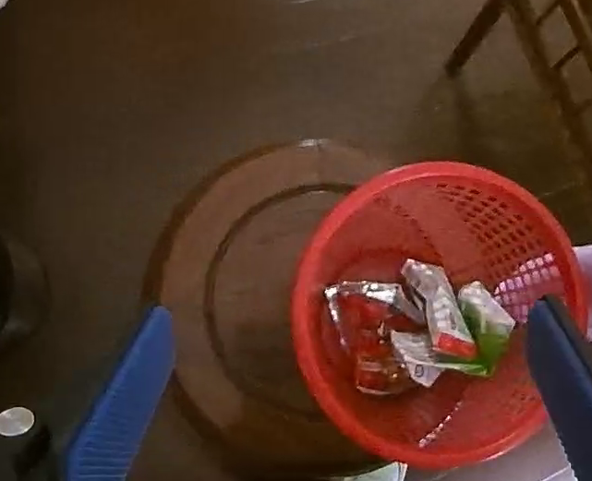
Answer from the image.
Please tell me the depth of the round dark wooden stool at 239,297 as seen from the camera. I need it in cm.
53.9 centimeters
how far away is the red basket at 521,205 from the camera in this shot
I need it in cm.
38.8 centimeters
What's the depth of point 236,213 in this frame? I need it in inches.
21.8 inches
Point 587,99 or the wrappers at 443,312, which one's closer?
The wrappers at 443,312
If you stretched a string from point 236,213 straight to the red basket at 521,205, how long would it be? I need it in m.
0.275 meters
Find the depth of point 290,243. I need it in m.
0.552 meters
